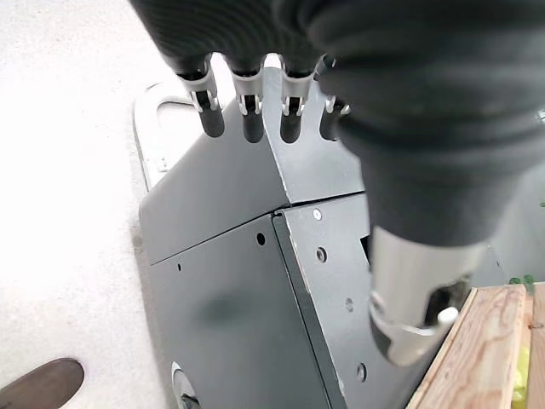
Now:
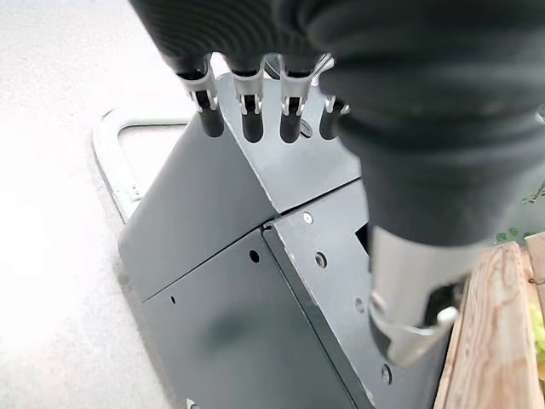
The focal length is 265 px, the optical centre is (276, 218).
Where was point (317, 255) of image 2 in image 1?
[318, 249]
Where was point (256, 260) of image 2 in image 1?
[262, 243]
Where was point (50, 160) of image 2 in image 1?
[93, 119]
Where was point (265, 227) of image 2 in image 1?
[275, 214]
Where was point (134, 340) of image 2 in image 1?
[137, 299]
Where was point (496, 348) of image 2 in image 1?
[475, 377]
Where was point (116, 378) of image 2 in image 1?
[113, 330]
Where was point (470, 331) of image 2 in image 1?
[454, 358]
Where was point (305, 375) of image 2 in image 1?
[285, 357]
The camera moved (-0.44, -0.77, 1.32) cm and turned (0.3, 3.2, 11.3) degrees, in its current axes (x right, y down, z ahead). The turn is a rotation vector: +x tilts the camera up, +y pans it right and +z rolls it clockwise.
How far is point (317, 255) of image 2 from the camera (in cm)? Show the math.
Match in image 1: (318, 249)
Lens distortion: small
With the camera's turn undone = (318, 249) rotated by (-0.3, -3.2, -11.3) degrees = (308, 243)
Disparity in y = 243 - 255 = -12 px
Pixels from centre = 243 - 218 = 25 px
Depth = (focal length * move down - pixels from centre * move ahead) / disparity = (265 * (-0.77) - 25 * 1.32) / (-12) = (-204.05 - 33) / (-12) = -237.05 / (-12) = 19.8 cm
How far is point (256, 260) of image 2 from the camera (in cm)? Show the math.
Match in image 1: (262, 243)
Lens distortion: small
With the camera's turn undone = (262, 243) rotated by (-0.3, -3.2, -11.3) degrees = (253, 248)
Disparity in y = 248 - 260 = -12 px
Pixels from centre = 248 - 218 = 30 px
Depth = (focal length * move down - pixels from centre * move ahead) / disparity = (265 * (-0.77) - 30 * 1.32) / (-12) = (-204.05 - 39.6) / (-12) = -243.65 / (-12) = 20.3 cm
